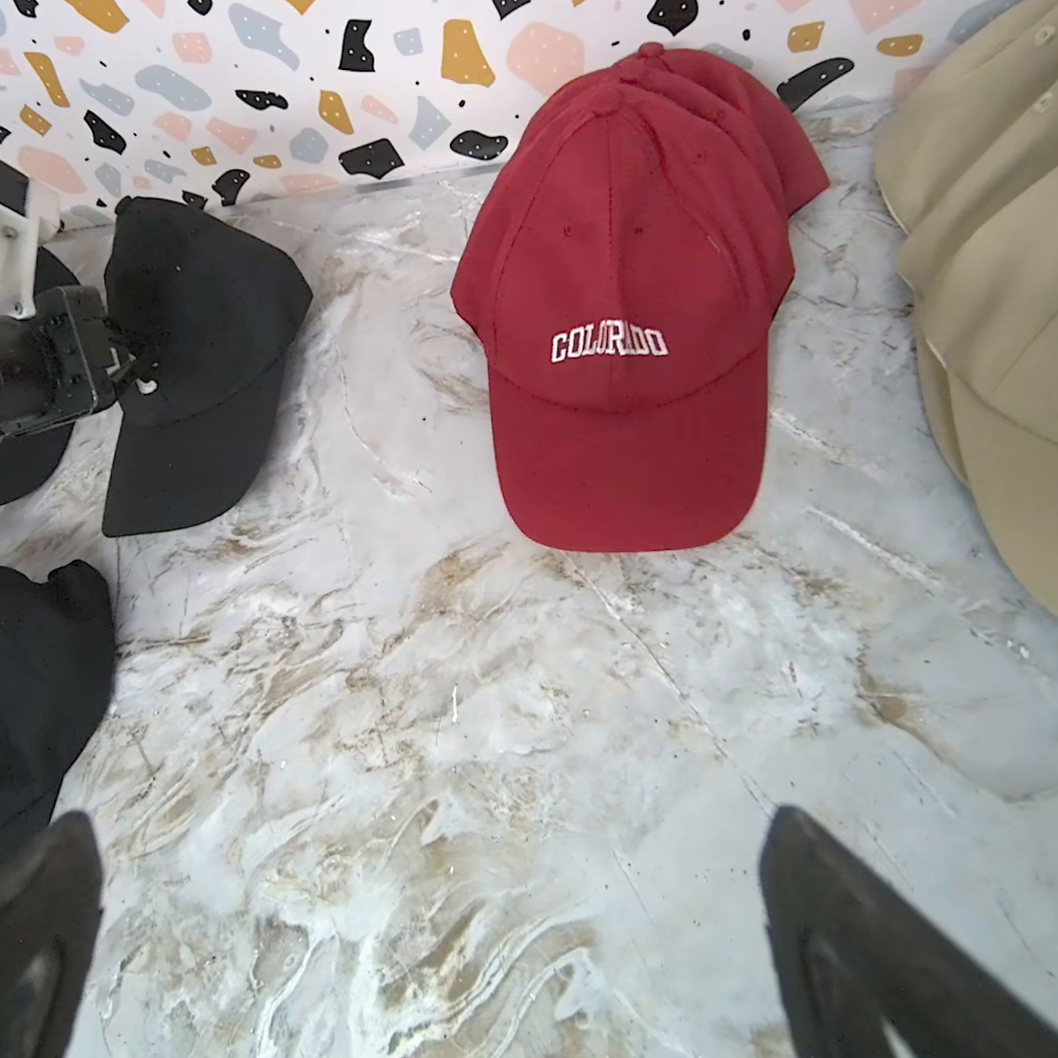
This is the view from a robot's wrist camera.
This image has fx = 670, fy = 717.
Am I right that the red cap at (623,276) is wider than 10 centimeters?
Yes
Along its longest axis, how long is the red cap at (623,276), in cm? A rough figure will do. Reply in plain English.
I make the red cap at (623,276) about 31 centimeters.
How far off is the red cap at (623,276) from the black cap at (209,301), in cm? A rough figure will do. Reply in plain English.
~29 centimeters
